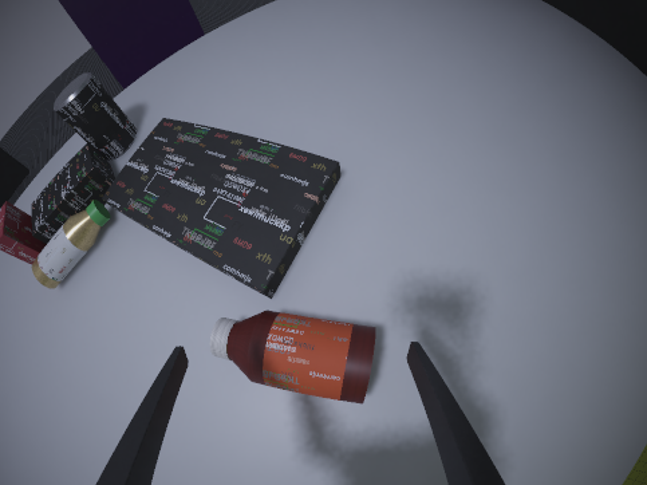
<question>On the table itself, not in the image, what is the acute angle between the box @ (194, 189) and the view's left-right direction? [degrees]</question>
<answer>27</answer>
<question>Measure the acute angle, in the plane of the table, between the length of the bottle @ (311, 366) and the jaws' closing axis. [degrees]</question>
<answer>12</answer>
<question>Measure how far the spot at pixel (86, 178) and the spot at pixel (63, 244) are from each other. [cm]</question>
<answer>8</answer>
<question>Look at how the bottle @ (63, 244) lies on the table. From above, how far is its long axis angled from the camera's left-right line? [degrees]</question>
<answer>41</answer>
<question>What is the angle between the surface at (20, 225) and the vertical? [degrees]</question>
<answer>0</answer>
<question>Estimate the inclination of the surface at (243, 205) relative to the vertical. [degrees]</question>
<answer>90</answer>
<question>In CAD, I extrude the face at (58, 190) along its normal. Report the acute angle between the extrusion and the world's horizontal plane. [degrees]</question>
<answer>90</answer>
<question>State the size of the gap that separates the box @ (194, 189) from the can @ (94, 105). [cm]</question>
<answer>5</answer>
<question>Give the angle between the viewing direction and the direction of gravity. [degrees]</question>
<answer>24</answer>
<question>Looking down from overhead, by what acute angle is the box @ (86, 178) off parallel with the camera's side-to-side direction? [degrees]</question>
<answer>39</answer>
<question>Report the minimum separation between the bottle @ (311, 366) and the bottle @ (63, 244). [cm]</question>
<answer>20</answer>
